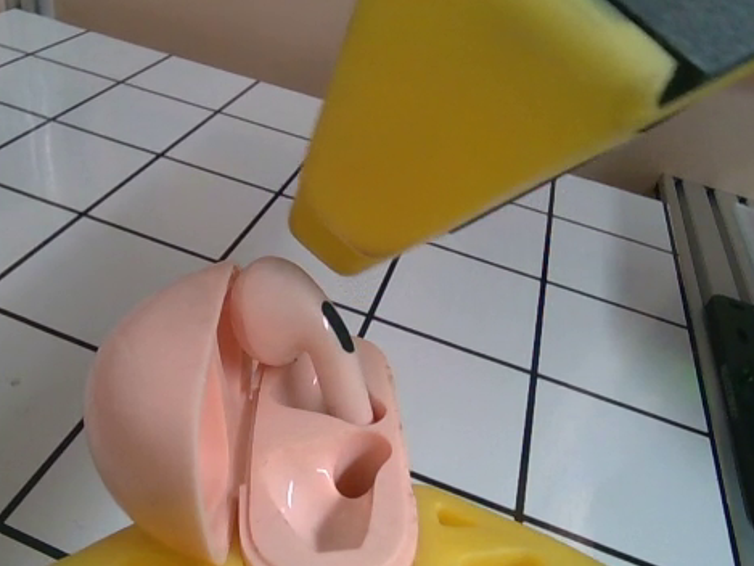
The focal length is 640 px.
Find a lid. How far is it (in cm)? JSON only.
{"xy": [169, 414], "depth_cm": 6.7}
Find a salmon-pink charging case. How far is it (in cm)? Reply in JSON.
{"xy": [211, 442], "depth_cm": 7.1}
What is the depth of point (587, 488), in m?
0.308
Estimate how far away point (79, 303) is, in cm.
35.3
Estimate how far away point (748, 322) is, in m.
0.426
